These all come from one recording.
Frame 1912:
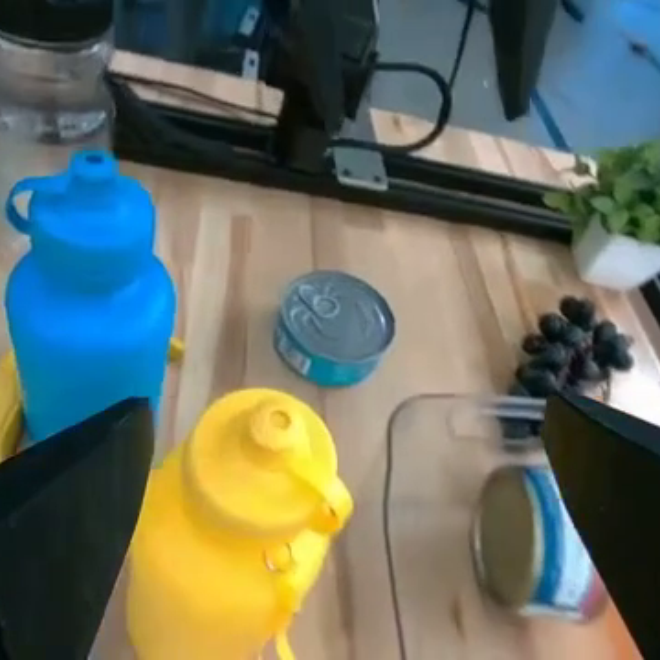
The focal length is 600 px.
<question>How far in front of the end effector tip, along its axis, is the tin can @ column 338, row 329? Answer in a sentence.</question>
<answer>The forward distance from the fingertips along the tool axis to the tin can @ column 338, row 329 is 30.0 centimetres.</answer>
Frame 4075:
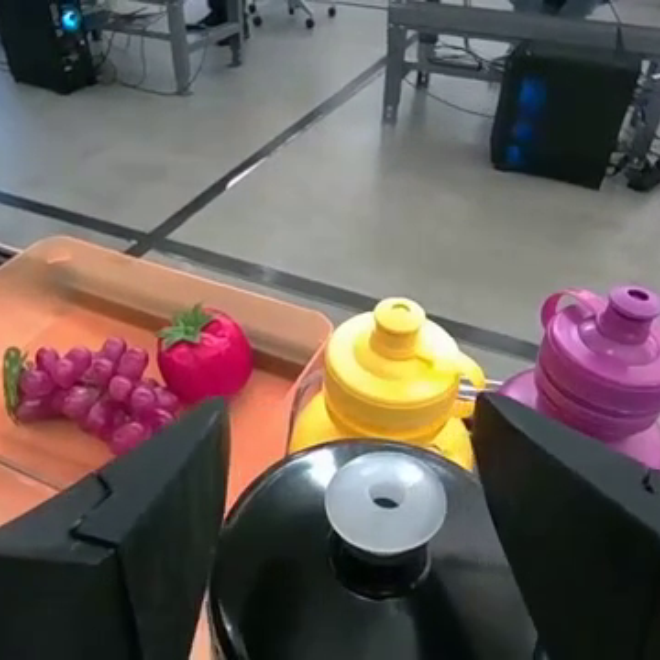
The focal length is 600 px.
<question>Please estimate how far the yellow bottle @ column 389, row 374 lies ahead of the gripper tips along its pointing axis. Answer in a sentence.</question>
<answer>The forward distance from the fingertips along the tool axis to the yellow bottle @ column 389, row 374 is 7.9 centimetres.</answer>
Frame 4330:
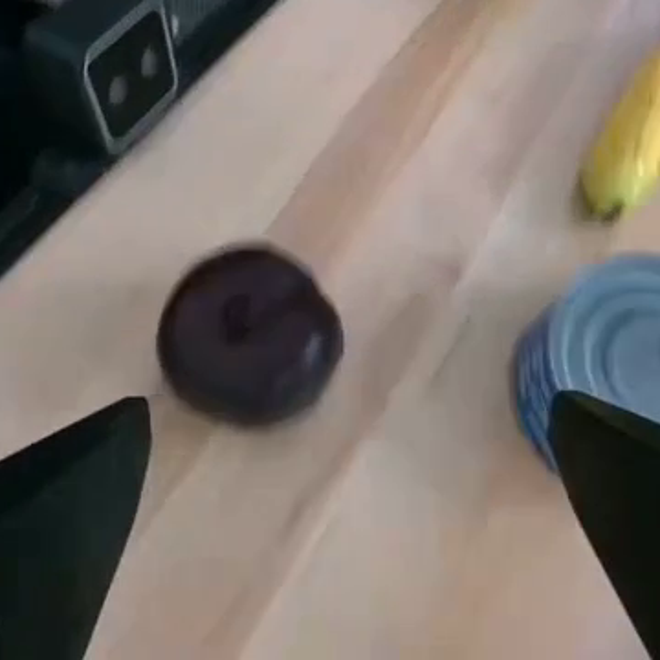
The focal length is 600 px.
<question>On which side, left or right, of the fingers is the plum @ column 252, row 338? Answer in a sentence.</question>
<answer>The lateral correction needed for the plum @ column 252, row 338 is to the left.</answer>
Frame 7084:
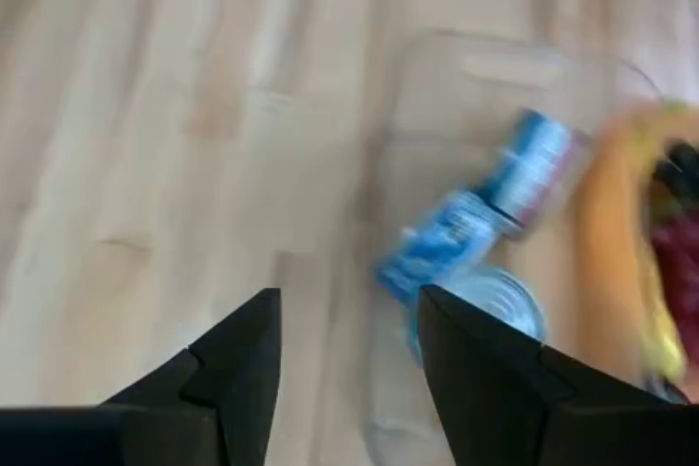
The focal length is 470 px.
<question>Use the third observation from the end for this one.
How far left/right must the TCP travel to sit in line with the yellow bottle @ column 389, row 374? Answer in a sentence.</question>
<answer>Measured left/right from the fingertips, the yellow bottle @ column 389, row 374 sits 1.5 centimetres to the right.</answer>
